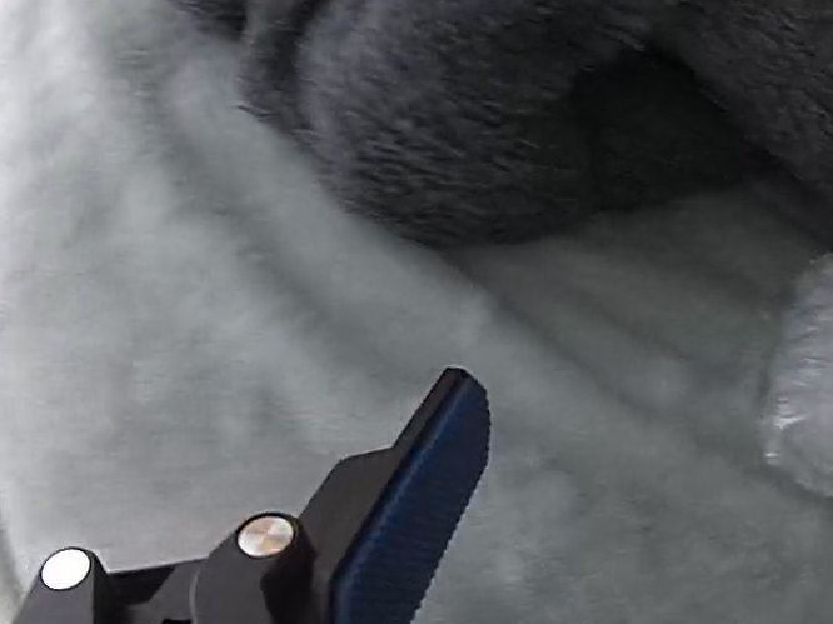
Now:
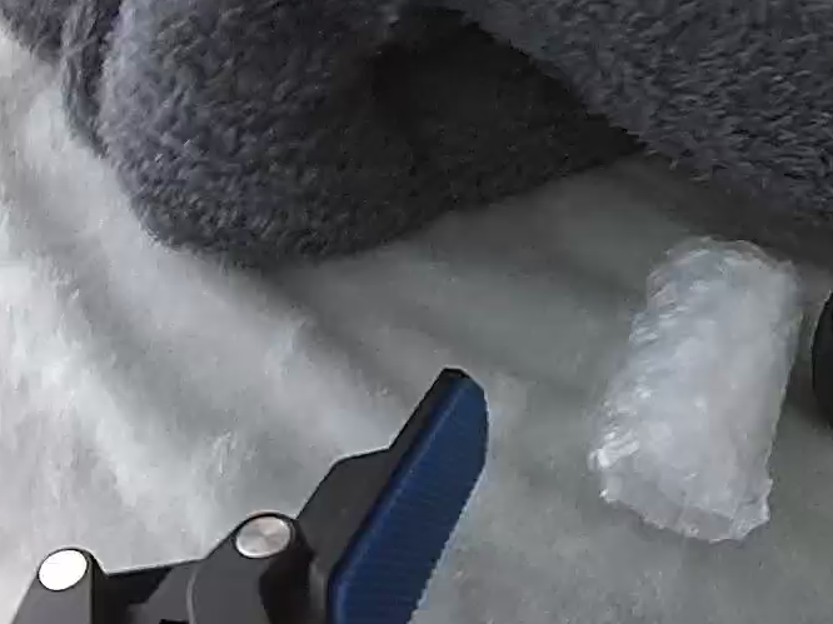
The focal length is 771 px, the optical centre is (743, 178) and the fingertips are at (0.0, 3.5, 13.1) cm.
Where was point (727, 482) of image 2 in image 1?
out of view
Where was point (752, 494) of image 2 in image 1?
out of view
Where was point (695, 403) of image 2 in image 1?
out of view
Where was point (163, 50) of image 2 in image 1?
[419, 45]
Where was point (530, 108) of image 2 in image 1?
[694, 130]
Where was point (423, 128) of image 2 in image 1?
[603, 136]
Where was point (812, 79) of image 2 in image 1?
out of view
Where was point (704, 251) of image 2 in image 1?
out of view
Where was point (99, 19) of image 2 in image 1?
[301, 3]
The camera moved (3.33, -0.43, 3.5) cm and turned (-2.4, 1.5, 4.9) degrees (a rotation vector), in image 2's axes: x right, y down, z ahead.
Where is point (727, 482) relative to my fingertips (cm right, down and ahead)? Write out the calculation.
In image 1: out of view, so can't triangulate
Depth by eye ≈ 13.8 cm
Right of the camera ≈ -0.3 cm
Down from the camera ≈ 5.8 cm
From the fingertips = (right, down, depth) − fingertips = (-0.3, 5.8, 13.8) − (0.0, 3.5, 13.1) = (-0.3, 2.3, 0.7) cm
Is that point where the fingertips would close? no
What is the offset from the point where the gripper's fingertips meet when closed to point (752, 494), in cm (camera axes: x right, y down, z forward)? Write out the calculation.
In image 1: out of view, so can't triangulate
Depth by eye ≈ 14.0 cm
Right of the camera ≈ 0.2 cm
Down from the camera ≈ 6.1 cm
From the fingertips = (right, down, depth) − fingertips = (0.2, 6.1, 14.0) − (0.0, 3.5, 13.1) = (0.2, 2.6, 0.9) cm
Is that point where the fingertips would close? no
